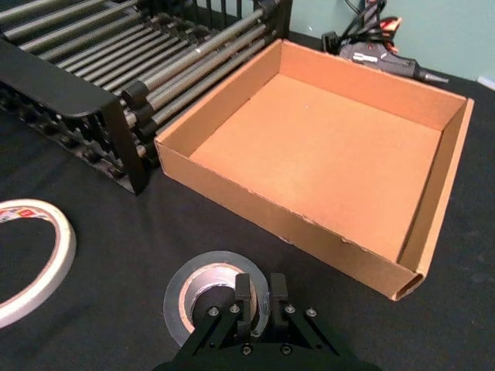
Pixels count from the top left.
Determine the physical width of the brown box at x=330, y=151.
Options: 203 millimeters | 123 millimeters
203 millimeters
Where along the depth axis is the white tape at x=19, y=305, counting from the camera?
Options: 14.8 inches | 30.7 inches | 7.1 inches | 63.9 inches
7.1 inches
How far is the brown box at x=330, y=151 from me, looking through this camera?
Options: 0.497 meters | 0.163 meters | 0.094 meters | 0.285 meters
0.285 meters
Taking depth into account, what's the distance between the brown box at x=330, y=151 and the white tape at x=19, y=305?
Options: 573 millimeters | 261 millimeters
261 millimeters
